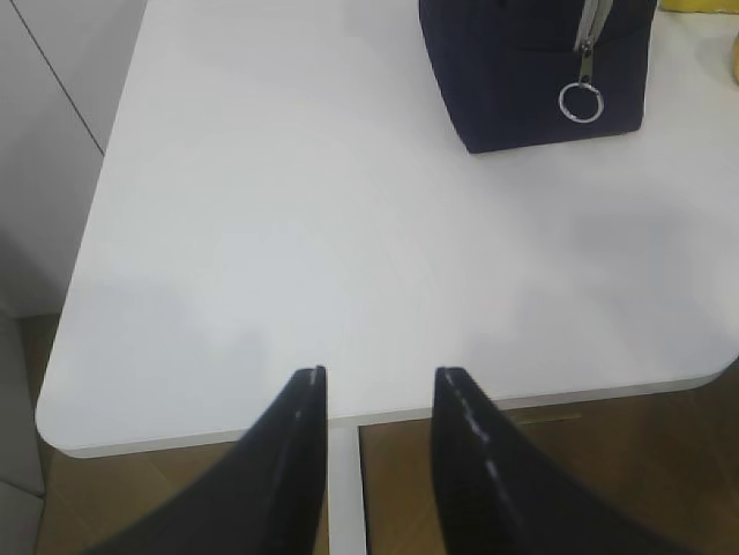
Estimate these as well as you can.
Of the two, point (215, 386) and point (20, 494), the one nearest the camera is point (215, 386).
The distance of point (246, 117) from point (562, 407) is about 13.7 inches.
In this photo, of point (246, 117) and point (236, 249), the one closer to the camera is point (236, 249).
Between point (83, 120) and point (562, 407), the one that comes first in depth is point (562, 407).
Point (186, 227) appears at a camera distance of 16.9 inches.
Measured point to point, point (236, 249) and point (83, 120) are 23.1 inches apart.
